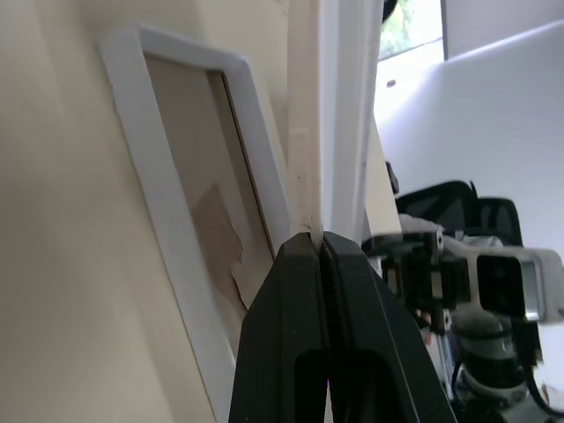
Next: depth of the spot at pixel (x=443, y=240) minus depth of the spot at pixel (x=292, y=286). I need it in mm. Leave out the unit.

203

Can you tell how far the spot at pixel (x=121, y=82) is from the camera (mm)? Leave out the unit.

149

Give me the difference in range between the spot at pixel (x=182, y=70) and the spot at pixel (x=341, y=270), the first being farther. I need it in mm. Leave out the unit.

117

how far away is the spot at pixel (x=533, y=287) from the camera in this shot
I need it in mm. Leave out the unit.

213

How far are the spot at pixel (x=121, y=82) and the spot at pixel (x=341, y=270) from each other (mm)? Leave out the unit.

131

